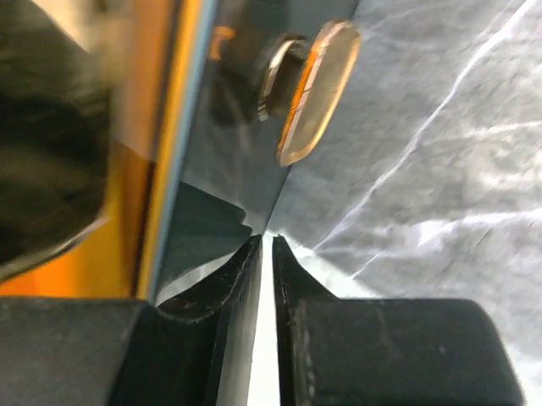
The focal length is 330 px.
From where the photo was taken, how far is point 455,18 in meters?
0.10

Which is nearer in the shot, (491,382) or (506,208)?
(491,382)

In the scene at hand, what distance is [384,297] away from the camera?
0.466ft

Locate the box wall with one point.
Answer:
(169, 152)

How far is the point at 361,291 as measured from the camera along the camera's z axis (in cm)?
14.7

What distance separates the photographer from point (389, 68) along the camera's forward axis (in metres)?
0.11

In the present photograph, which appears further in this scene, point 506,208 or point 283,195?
point 283,195

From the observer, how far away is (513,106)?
0.10 metres

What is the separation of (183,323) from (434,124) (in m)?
0.10

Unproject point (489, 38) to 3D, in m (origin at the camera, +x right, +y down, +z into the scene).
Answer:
(0.062, -0.048, 0.097)

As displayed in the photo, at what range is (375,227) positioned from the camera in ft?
0.44

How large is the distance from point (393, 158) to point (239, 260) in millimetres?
67

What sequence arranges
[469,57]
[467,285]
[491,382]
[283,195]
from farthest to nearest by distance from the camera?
[283,195] > [467,285] > [469,57] > [491,382]

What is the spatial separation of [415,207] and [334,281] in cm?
5.2

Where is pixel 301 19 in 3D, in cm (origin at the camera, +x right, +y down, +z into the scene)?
(0.8, -6.2, 11.2)

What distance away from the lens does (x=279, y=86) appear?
0.11 m

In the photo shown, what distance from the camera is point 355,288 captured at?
148 millimetres

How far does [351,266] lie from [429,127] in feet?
0.22
